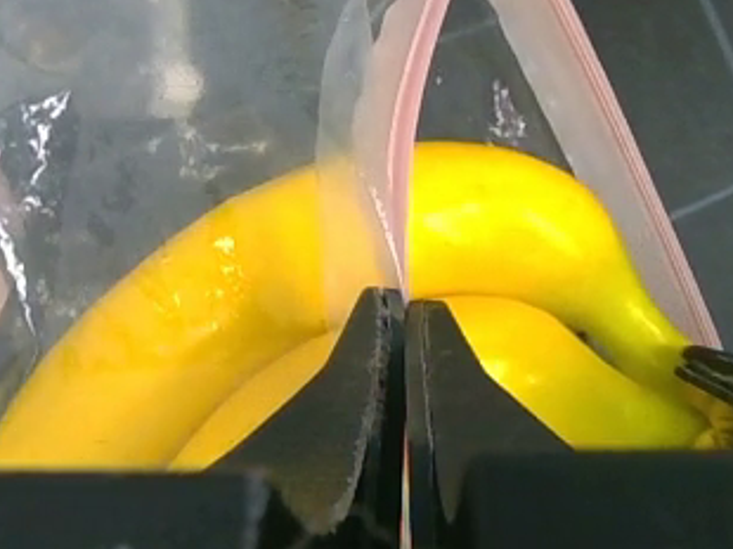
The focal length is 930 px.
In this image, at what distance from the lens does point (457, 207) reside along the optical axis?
0.175m

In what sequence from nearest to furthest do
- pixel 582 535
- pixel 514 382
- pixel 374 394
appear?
pixel 582 535
pixel 374 394
pixel 514 382

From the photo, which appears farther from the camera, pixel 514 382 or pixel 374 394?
pixel 514 382

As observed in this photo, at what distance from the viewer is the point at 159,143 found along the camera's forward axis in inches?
12.48

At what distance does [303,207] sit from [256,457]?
0.096 m

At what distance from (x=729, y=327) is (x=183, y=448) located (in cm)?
29.8

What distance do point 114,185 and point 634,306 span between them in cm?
19.7

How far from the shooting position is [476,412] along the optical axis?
0.095m

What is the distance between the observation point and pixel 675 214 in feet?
1.316

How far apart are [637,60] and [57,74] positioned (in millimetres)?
243

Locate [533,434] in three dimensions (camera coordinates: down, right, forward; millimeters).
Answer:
(15, 16, 88)

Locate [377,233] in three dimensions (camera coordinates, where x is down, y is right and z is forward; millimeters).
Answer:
(-7, 2, 154)

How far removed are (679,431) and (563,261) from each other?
1.55 inches

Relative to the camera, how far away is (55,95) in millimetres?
330

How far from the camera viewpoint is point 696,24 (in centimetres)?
41.1

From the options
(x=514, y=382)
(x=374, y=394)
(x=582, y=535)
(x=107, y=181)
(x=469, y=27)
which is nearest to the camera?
(x=582, y=535)

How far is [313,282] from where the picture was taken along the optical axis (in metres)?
0.172

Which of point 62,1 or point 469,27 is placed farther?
point 469,27

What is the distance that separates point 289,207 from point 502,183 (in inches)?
1.63

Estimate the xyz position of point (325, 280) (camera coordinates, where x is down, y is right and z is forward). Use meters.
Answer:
(0.001, -0.007, 0.171)

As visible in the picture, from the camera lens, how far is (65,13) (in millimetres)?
338

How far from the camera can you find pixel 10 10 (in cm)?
34.4

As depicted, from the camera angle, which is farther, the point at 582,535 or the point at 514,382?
the point at 514,382
